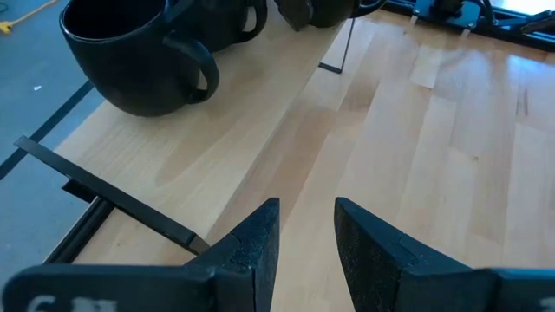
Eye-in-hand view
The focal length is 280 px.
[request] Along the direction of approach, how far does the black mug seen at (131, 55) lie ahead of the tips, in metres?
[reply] That'd be 0.134 metres.
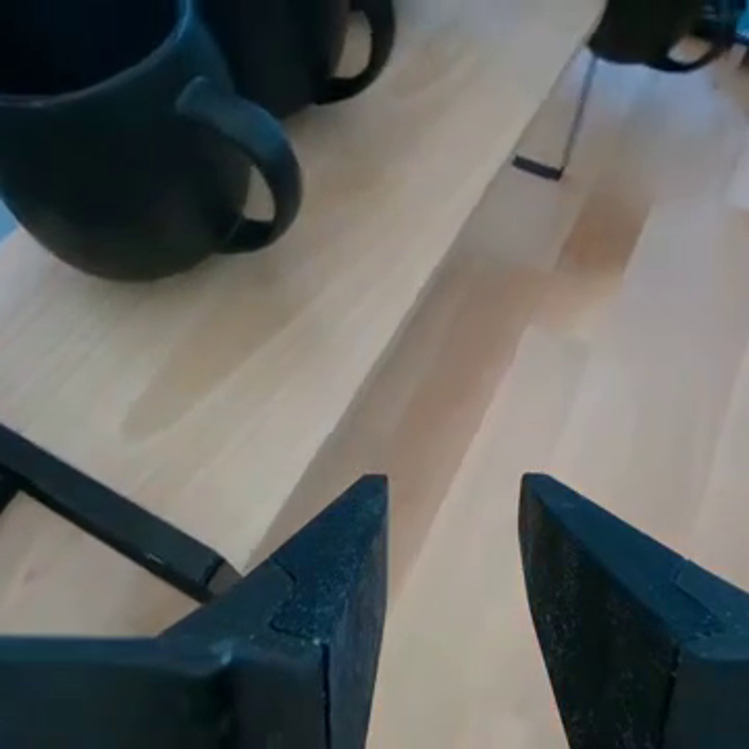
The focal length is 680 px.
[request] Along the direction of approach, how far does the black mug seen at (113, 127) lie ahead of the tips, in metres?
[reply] That'd be 0.136 metres.
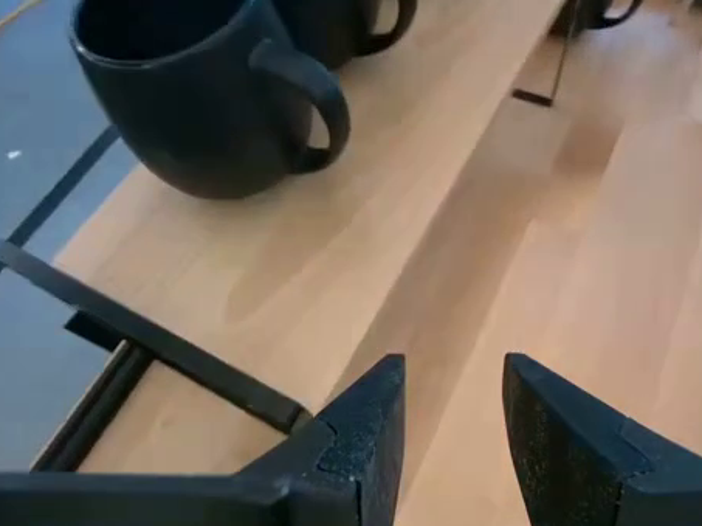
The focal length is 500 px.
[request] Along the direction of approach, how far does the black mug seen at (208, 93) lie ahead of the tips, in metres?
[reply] That'd be 0.134 metres.
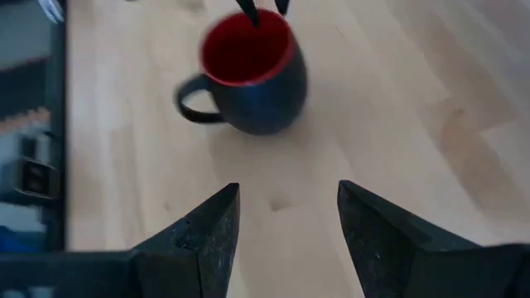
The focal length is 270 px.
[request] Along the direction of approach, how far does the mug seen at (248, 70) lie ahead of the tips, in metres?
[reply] That'd be 0.201 metres.
